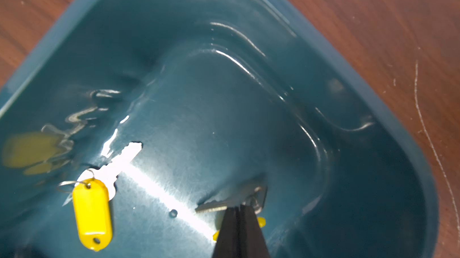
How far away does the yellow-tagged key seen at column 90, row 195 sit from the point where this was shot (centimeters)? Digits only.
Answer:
12.7
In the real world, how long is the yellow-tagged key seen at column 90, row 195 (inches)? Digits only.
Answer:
1.9
